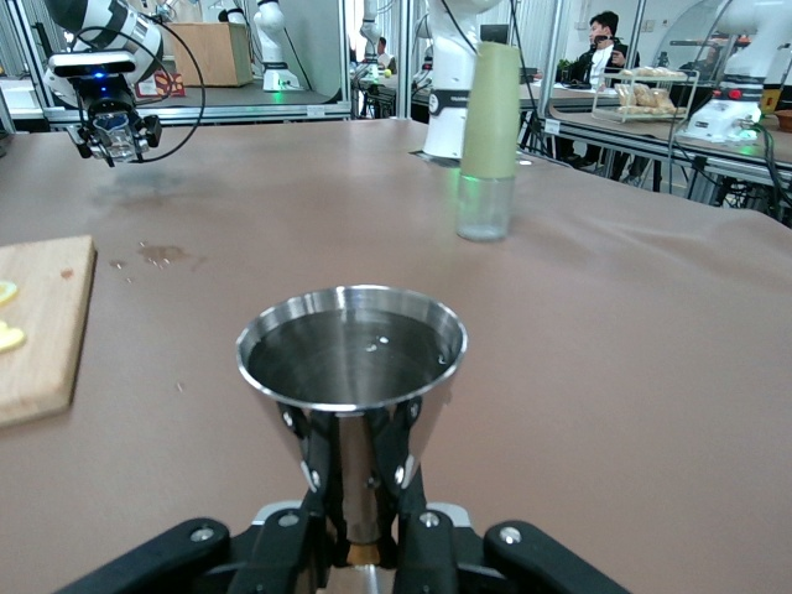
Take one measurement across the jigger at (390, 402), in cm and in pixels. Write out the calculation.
True span: about 3.6 cm
Endpoints: (296, 454), (457, 367)
Span in the image = sqrt((457 - 296)^2 + (454 - 367)^2) = 183 px
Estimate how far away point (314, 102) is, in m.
2.272
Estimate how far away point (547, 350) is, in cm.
40.8
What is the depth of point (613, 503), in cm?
27.0
